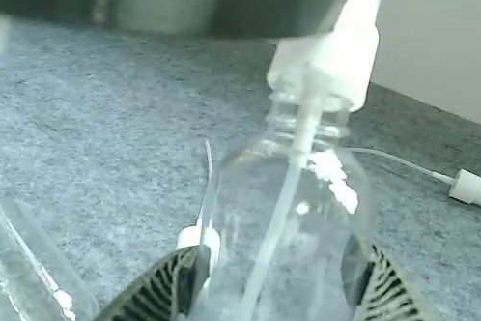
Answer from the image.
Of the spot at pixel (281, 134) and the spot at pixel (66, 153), the spot at pixel (281, 134) is higher.
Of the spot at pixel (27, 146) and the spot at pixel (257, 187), the spot at pixel (257, 187) is higher.
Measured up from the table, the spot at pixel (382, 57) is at 3.1 cm.
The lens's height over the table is 20.7 cm.
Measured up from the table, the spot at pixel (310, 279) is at 12.0 cm.
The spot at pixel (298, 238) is 13.0 cm above the table.
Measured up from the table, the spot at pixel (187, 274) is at 11.0 cm.
